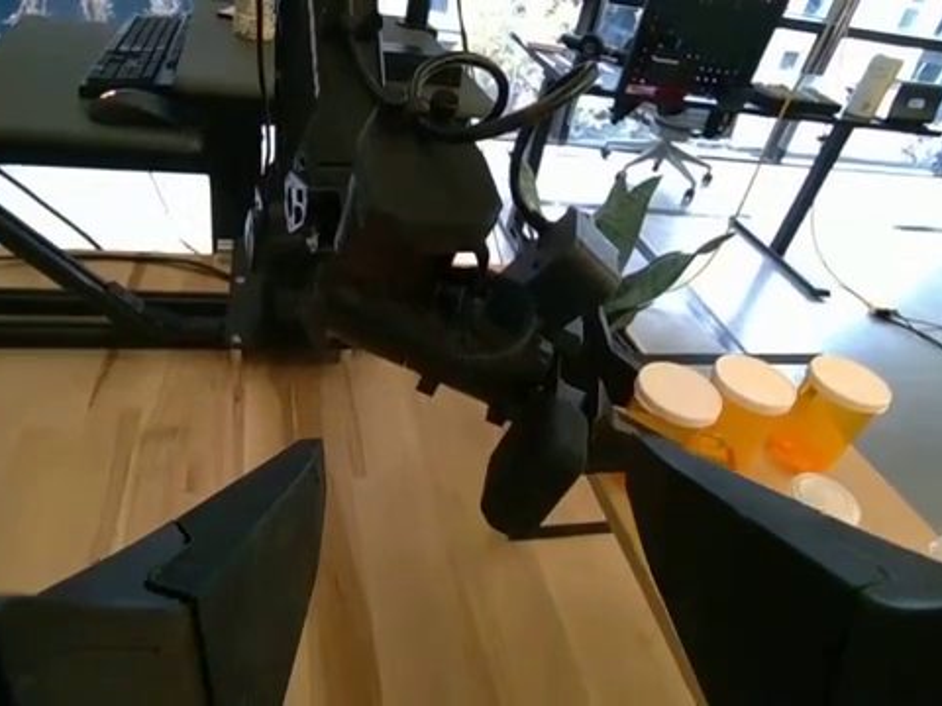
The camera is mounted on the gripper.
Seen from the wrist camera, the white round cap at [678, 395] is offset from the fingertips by 4.9 in right.
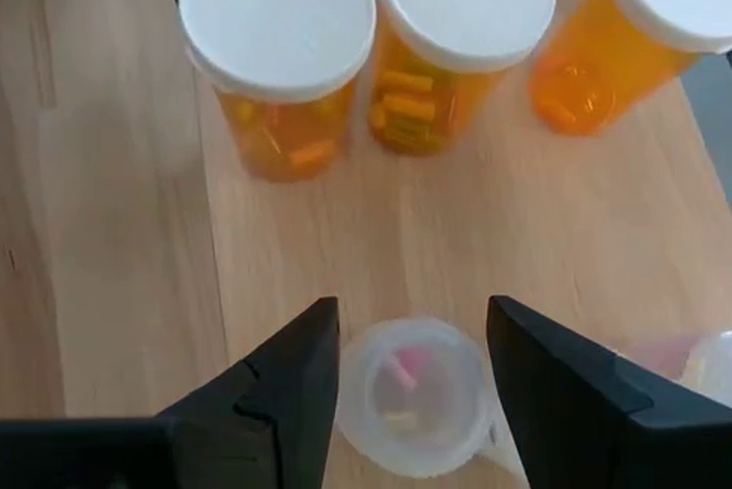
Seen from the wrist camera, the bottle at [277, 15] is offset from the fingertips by 1.3 in left.
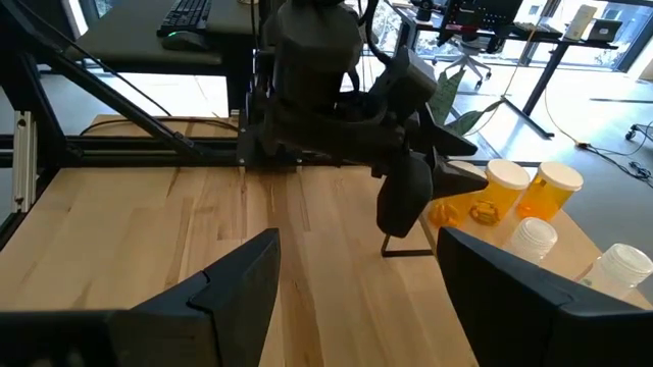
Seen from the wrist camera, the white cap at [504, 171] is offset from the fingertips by 6.8 in right.
